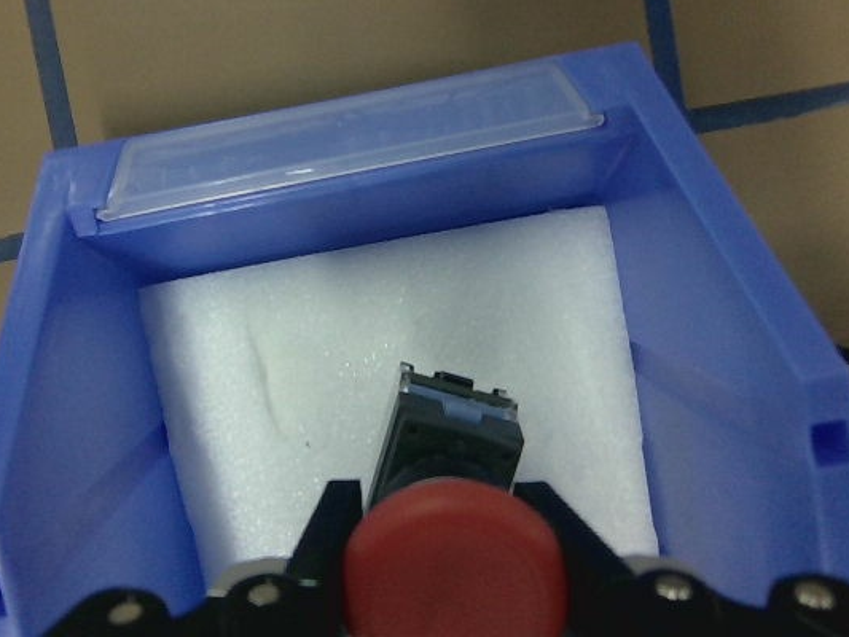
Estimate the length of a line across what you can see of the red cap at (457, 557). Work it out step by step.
Physical size ≈ 3.6 cm
Edge pixels: (344, 557), (561, 557)
Apparent size = 561 − 344 = 217 px
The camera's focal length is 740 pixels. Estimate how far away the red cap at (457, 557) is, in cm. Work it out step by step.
Depth = focal length × physical size ÷ apparent size = 740 × 3.6 ÷ 217 = 12.3 cm
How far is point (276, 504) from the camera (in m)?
0.285
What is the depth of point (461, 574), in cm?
12.1
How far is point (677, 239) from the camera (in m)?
0.213
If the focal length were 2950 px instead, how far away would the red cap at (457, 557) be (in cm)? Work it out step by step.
Depth = focal length × physical size ÷ apparent size = 2950 × 3.6 ÷ 217 = 48.9 cm
